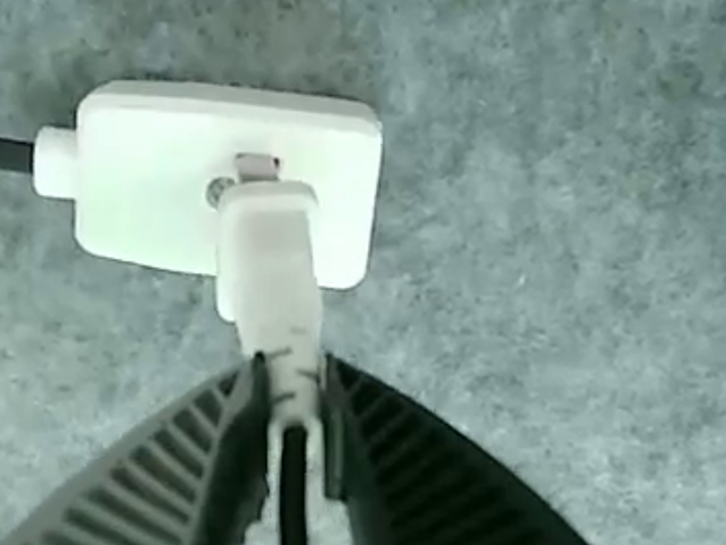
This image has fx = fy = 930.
Q1. how much farther is the spot at 387,352 compared to the spot at 165,527
A rough figure will do.
A1. 4 inches

Q2. Not the pixel distance, the real one: how far is the spot at 685,469 from the spot at 338,97? A rough figure will do.
A2. 5 inches

Q3. Checking: how far is the spot at 537,270 from my camera right now? A rough figure will do.
A3. 8 inches

Q4. Please compute the straight-line distance between the spot at 165,527 and the spot at 615,186. A rough figure will do.
A4. 5 inches

Q5. distance camera the spot at 338,97
A rough figure will do.
A5. 7 inches

Q6. Depth-wise, which is further back, the spot at 615,186 or the spot at 593,517?
A6. the spot at 593,517

Q7. What is the depth value of the spot at 685,469? A rough figure will do.
A7. 9 inches

